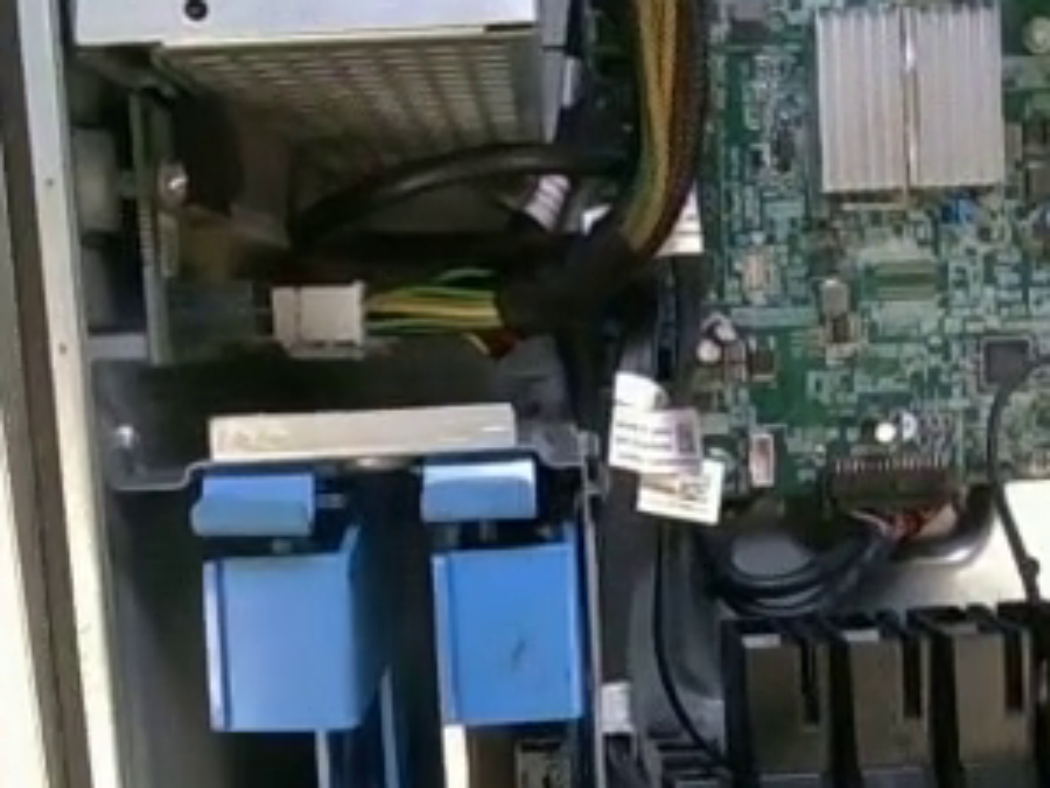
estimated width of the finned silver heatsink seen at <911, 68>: 0.04 metres.
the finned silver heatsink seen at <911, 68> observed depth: 0.32 metres.
